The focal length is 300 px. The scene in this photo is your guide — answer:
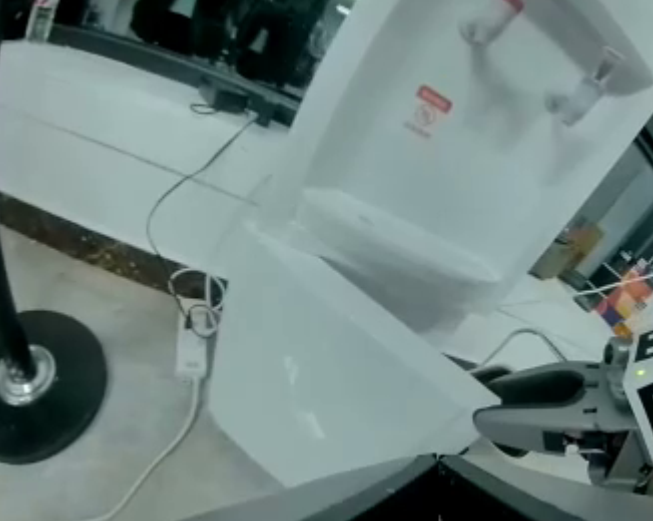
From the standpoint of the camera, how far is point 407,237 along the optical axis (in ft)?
0.957

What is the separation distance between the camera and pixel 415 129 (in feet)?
0.901

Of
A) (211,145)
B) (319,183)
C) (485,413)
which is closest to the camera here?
(485,413)

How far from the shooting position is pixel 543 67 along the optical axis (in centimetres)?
22.5

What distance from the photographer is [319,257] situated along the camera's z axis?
1.045 feet

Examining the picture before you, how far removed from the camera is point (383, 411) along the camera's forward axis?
0.249 m

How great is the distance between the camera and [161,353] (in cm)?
59.3

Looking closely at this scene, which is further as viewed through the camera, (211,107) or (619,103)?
(211,107)

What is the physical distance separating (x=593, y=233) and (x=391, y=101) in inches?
51.70

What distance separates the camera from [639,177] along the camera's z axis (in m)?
0.824

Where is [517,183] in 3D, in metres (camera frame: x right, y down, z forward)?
(0.200, -0.092, 0.283)

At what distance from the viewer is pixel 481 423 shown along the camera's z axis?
7.64 inches

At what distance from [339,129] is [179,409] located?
52.4 centimetres

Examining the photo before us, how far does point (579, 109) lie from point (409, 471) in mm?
310

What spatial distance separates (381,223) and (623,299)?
3.552 feet

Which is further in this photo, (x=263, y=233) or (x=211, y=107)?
(x=211, y=107)

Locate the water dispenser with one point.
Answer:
(479, 91)

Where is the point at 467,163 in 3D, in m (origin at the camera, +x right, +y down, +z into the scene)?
(0.137, -0.104, 0.283)
